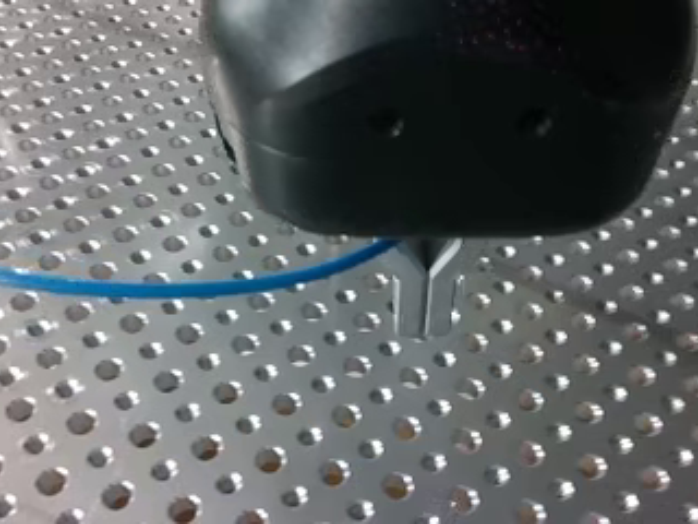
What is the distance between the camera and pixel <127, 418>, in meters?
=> Approx. 0.208 meters
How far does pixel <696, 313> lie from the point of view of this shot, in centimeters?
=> Approx. 24.9 centimeters
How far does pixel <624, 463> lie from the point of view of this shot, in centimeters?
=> Approx. 20.5 centimeters
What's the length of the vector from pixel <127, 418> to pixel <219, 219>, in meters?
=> Approx. 0.091 meters
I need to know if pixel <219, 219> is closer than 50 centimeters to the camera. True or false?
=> True
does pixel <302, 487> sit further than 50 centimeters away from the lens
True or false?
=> False
